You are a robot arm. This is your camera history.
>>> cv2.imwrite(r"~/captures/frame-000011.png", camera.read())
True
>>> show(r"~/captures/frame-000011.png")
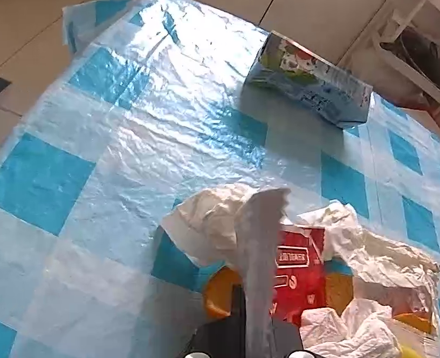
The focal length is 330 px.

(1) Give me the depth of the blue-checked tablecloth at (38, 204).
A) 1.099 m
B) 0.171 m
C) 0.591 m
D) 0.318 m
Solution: B
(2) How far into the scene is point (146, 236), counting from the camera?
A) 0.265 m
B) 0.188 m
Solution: B
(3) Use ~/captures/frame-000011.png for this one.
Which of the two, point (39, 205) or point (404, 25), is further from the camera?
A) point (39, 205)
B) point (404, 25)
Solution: B
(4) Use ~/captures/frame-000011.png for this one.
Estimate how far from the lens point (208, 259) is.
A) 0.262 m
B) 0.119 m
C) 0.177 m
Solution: C
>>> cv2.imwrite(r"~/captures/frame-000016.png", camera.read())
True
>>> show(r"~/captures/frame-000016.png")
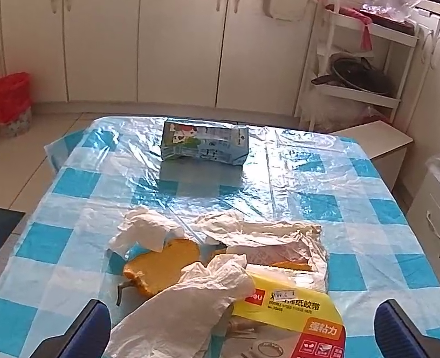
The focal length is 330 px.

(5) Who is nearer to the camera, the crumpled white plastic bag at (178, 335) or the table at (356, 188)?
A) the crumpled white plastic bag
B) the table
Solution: A
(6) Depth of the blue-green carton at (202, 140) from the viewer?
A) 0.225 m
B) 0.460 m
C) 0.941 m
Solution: B
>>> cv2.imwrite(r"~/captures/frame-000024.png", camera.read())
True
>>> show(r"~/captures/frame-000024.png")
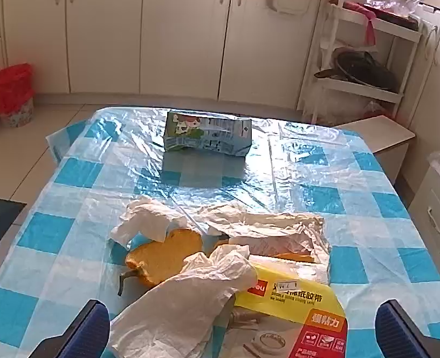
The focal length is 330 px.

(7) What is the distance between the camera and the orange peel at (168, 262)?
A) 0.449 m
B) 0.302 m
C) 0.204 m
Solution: B
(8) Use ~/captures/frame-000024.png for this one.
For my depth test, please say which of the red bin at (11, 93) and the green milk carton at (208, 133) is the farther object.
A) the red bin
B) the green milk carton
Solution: A
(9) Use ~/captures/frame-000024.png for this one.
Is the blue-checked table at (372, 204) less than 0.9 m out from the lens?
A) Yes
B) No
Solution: A
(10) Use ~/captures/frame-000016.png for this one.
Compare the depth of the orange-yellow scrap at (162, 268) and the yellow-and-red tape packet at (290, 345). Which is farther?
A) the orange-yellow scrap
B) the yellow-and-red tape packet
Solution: A
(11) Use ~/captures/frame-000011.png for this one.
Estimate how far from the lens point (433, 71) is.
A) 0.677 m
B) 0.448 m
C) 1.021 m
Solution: C
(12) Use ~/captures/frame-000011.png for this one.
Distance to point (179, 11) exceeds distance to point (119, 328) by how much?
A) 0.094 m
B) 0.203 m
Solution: B
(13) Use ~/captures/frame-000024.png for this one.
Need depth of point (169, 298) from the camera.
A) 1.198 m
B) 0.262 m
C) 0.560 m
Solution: B
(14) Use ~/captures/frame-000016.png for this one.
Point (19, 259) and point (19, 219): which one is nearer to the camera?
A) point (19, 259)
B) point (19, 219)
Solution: A
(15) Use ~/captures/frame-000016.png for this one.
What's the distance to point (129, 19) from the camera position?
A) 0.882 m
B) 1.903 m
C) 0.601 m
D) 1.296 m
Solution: D
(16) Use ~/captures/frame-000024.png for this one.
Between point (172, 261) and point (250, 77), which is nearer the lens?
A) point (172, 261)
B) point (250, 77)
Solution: A
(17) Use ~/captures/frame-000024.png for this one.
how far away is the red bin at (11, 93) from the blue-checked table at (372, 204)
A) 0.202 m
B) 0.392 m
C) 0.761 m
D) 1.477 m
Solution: D
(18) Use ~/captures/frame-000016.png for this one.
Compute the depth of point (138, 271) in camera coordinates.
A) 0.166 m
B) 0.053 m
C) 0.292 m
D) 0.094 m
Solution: C
